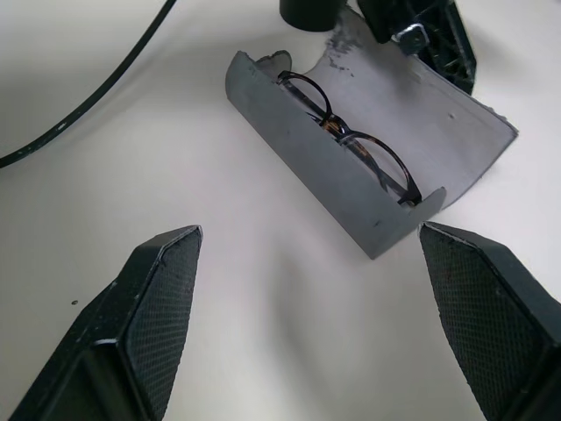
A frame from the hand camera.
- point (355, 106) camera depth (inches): 9.9
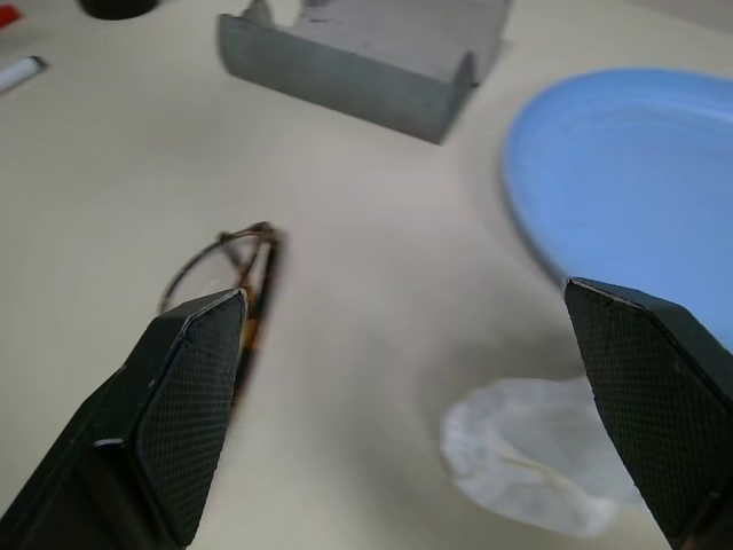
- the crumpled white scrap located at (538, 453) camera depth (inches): 6.3
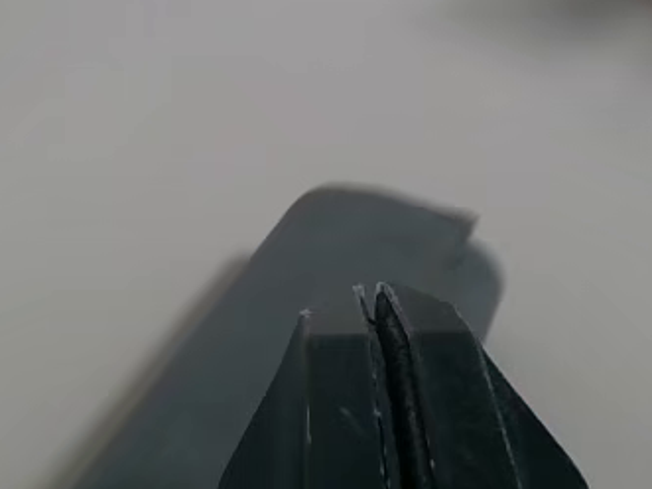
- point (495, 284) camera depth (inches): 8.6
